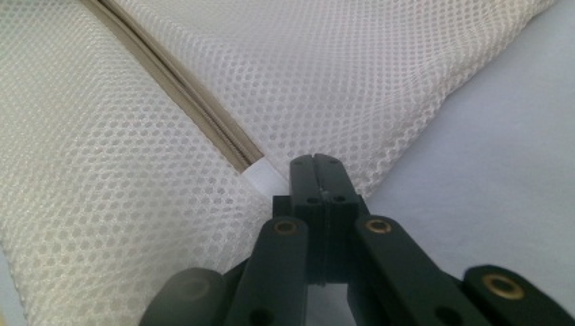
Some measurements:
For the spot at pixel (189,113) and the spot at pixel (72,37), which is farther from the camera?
Probably the spot at pixel (72,37).

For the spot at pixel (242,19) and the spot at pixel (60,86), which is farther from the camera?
Probably the spot at pixel (242,19).

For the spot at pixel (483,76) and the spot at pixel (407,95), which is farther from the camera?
Probably the spot at pixel (483,76).

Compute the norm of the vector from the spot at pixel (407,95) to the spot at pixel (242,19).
The distance is about 11.0cm.

